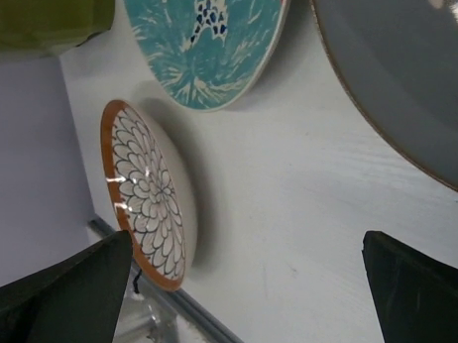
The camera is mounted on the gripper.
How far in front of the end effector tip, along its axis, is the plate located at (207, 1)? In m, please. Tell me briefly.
Looks like 0.18 m.
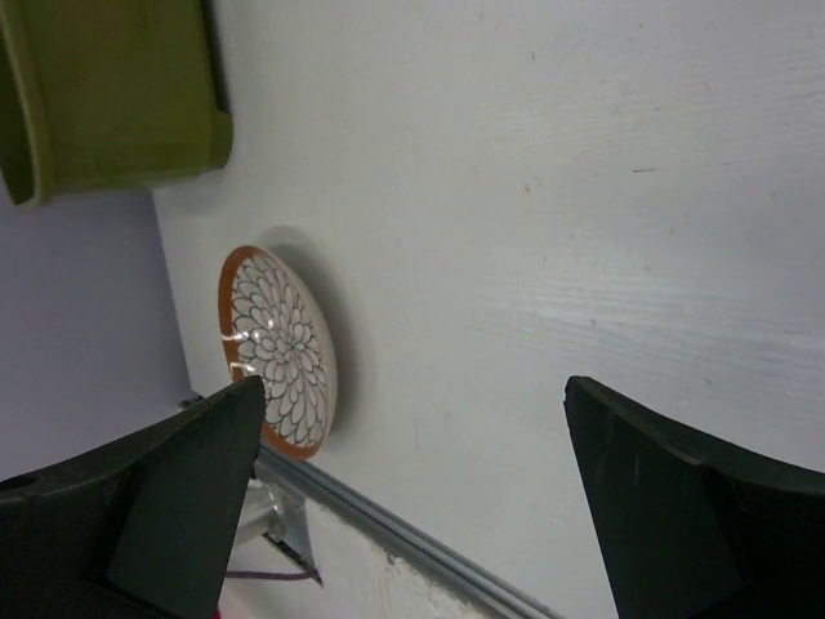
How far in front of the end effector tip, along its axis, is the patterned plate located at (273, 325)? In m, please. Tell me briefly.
Looks like 0.24 m.
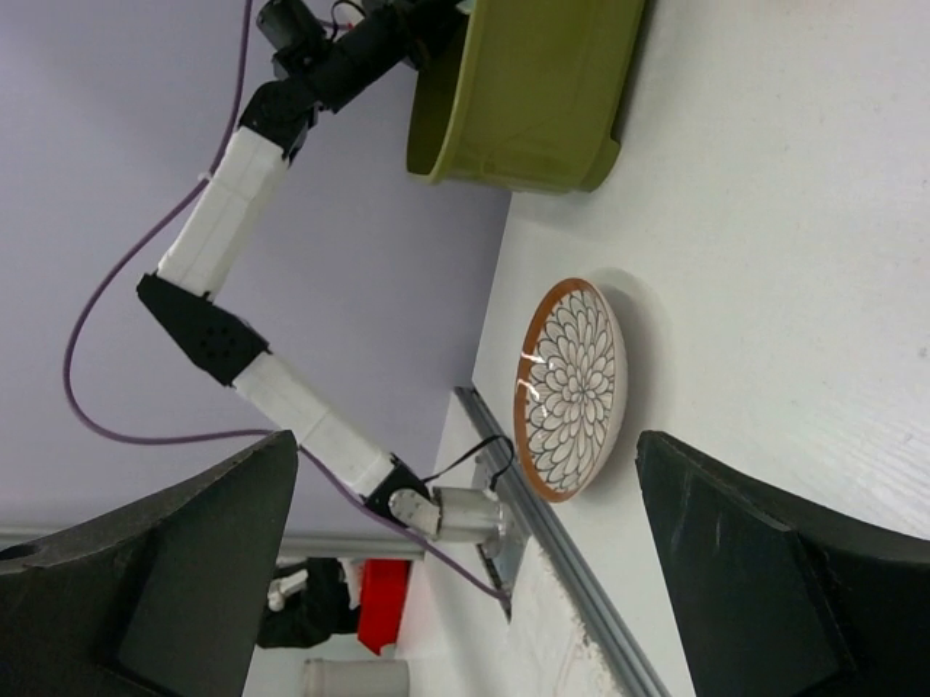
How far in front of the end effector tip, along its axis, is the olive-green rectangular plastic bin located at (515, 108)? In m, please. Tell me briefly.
Looks like 0.39 m.
